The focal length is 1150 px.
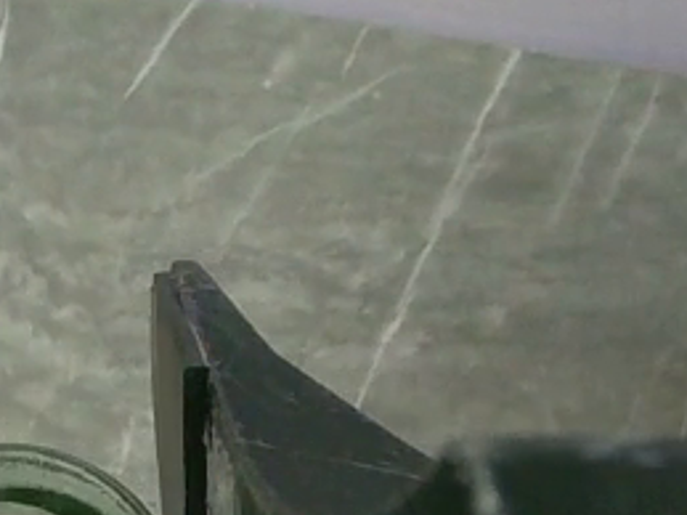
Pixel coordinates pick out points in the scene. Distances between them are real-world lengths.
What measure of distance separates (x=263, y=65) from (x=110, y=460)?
19.4 centimetres

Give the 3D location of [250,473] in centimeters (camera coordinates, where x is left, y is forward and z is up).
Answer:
(0.7, 7.9, -1.4)

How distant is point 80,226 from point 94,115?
0.06 meters

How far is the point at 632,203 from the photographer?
525mm

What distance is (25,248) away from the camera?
47.8cm

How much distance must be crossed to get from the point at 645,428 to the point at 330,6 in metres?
0.23

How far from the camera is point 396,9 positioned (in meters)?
0.55

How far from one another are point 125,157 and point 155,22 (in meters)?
0.07

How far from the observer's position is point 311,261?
0.49m

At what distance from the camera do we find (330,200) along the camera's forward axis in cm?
50.7

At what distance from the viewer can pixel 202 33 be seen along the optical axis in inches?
20.98

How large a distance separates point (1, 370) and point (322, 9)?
0.23 meters

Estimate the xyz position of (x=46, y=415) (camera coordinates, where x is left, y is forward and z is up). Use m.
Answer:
(0.118, 0.452, -0.063)

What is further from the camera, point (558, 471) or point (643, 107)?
point (643, 107)

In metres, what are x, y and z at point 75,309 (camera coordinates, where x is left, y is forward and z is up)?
(0.111, 0.472, -0.022)

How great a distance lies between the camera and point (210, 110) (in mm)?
518

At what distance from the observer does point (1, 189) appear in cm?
48.8

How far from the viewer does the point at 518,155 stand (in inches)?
20.79

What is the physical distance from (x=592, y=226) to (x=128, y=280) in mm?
196
